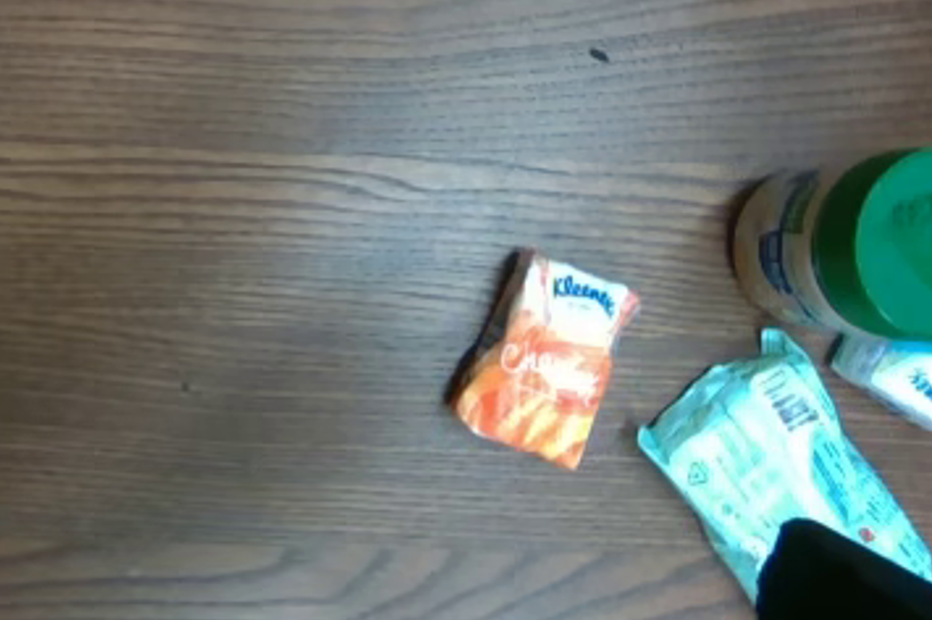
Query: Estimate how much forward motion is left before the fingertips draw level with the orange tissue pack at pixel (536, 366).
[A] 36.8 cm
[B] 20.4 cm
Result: B
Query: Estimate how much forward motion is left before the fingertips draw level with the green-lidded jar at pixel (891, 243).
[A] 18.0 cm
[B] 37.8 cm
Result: A
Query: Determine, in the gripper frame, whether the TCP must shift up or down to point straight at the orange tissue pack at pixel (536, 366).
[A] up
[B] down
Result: B
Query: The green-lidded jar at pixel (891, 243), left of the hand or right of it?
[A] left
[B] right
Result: B
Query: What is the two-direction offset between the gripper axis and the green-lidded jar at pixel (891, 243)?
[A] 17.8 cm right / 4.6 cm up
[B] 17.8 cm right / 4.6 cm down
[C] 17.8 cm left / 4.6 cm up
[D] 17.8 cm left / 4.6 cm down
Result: B
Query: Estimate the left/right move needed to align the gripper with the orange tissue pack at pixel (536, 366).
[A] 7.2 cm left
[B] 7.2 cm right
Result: B
